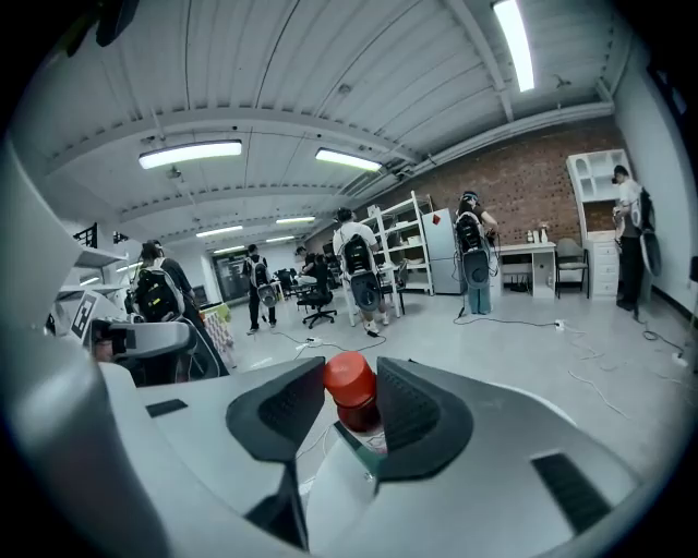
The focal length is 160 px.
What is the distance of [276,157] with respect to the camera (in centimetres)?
231.8

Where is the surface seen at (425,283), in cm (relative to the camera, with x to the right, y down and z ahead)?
(159.3, 15.5, 331.0)

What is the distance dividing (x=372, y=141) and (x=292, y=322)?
144.49 inches

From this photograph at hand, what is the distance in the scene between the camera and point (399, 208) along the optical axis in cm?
338.4

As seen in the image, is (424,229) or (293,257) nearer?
(424,229)

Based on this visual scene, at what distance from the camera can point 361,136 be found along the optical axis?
6.892 ft

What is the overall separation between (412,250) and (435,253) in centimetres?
97.0

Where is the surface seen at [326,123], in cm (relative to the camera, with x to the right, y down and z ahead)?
(-32.2, -207.1, 174.8)

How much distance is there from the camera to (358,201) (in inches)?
190.63

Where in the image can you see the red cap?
[349, 379]

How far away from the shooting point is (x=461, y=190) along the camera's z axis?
2.65 metres

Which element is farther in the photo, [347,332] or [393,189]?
[393,189]

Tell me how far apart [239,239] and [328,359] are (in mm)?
5329

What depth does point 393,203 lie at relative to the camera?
4.07 m

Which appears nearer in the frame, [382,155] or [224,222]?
[382,155]

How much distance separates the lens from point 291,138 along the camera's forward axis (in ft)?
6.51

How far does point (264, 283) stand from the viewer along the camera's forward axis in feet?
9.77

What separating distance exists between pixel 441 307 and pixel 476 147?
9.604 feet
